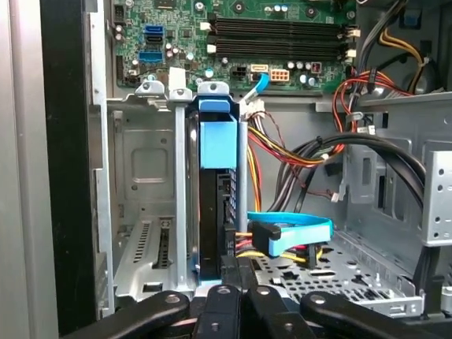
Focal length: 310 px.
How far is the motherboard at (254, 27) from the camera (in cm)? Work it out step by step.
Physical size ~ 23.6 cm
Endpoints: (113, 27), (353, 27)
Size in the image = 353 - 113 = 240 px
Depth = focal length * physical size / size in the image = 310 * 23.6 / 240 = 30.5 cm
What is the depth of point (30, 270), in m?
0.327
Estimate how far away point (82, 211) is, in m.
0.154
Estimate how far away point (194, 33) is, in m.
0.305
